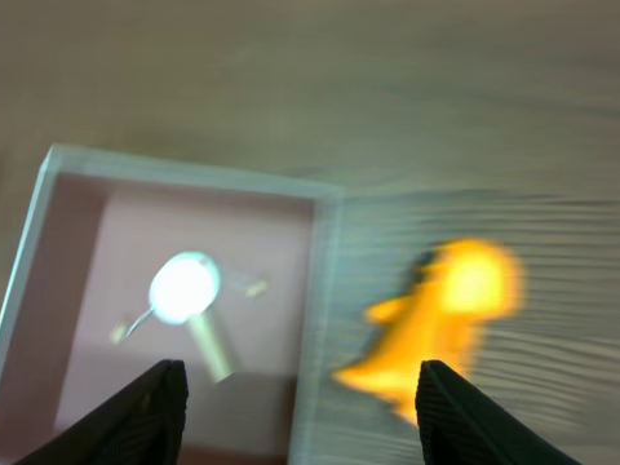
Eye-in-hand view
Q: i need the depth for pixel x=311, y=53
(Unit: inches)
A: About 15.3 in.
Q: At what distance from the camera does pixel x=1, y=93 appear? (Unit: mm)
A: Estimated at 375 mm.
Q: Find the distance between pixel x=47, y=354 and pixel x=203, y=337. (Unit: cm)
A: Around 11.1 cm.
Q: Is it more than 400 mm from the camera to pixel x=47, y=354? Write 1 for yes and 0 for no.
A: 0
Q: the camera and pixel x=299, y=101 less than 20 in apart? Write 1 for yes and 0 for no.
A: 1
